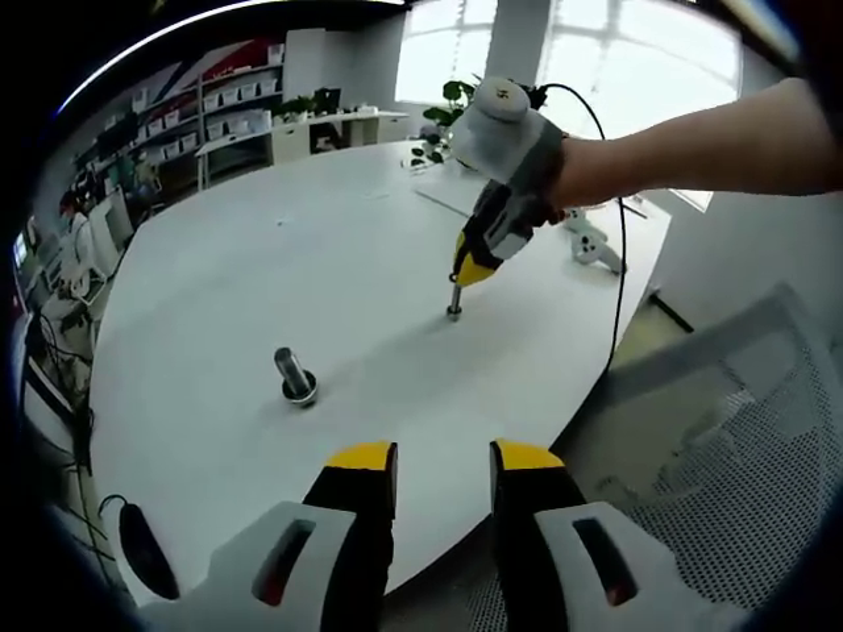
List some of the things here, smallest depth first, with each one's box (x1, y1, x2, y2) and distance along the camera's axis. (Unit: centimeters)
1. white desk: [91, 144, 618, 591]; 30.3 cm
2. white game controller: [562, 209, 624, 275]; 48.4 cm
3. black monitor: [313, 88, 341, 113]; 258.8 cm
4. white desk: [195, 111, 408, 191]; 285.0 cm

